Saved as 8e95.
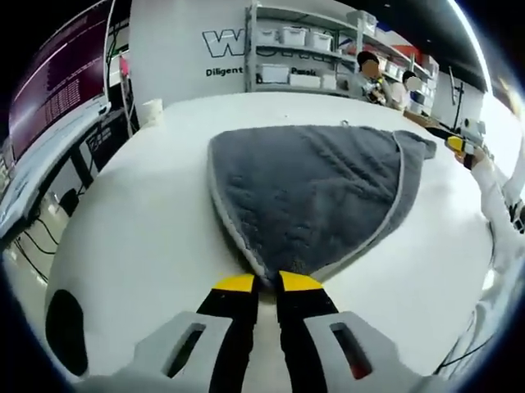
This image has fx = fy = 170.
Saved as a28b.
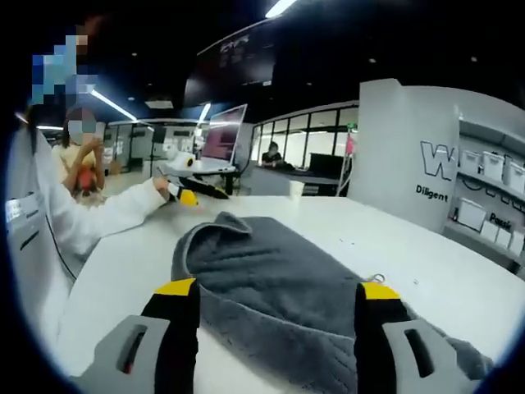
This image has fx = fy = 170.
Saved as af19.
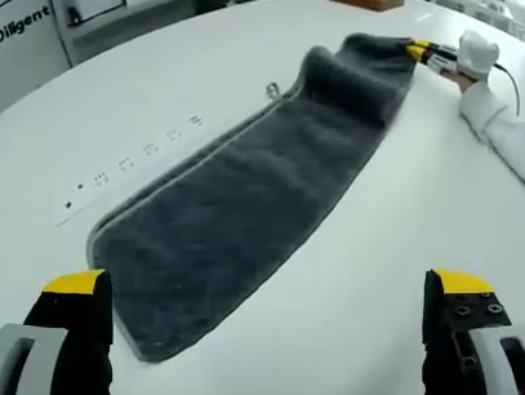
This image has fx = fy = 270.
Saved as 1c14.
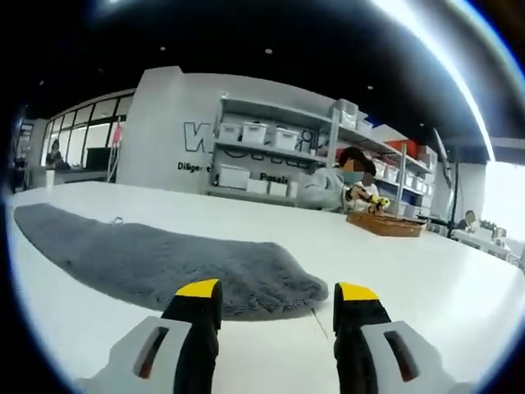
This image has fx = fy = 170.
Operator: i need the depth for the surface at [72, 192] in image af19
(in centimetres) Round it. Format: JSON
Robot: {"estimate_cm": 32}
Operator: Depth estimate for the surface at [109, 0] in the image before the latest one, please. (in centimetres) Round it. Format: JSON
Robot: {"estimate_cm": 140}
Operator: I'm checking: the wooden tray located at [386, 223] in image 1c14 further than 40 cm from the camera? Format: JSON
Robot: {"estimate": true}
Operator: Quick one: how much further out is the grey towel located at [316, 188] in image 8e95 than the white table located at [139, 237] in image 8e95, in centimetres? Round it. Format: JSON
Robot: {"estimate_cm": 5}
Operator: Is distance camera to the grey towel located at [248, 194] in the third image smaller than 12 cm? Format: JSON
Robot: {"estimate": false}
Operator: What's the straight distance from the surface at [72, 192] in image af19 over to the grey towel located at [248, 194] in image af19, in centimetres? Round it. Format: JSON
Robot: {"estimate_cm": 25}
